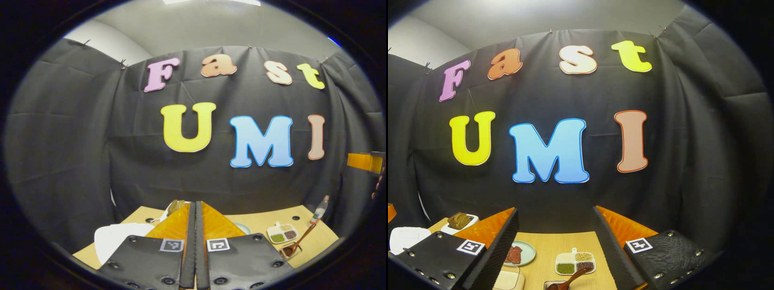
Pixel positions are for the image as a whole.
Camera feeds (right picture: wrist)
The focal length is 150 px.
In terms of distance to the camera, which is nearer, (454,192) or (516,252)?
(516,252)

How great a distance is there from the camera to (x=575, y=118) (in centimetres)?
61.2

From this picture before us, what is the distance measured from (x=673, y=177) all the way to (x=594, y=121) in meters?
0.495

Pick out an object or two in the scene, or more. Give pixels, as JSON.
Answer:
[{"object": "sectioned dish", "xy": [574, 263]}, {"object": "spoon", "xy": [562, 285]}]

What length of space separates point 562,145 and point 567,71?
1.318 feet

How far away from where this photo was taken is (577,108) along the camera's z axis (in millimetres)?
616

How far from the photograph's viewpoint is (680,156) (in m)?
0.604

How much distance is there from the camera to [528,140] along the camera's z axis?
0.596 metres

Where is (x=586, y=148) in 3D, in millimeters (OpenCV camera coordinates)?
(23, 14, 606)

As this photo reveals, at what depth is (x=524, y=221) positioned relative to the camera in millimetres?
588

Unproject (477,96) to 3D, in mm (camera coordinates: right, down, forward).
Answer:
(-523, -294, 591)

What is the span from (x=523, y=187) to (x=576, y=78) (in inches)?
24.13

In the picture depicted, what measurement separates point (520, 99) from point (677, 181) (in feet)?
2.876

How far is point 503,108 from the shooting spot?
60.0cm

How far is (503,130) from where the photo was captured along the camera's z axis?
59.5cm

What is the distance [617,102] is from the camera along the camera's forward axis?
0.626m

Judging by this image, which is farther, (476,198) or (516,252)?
(476,198)
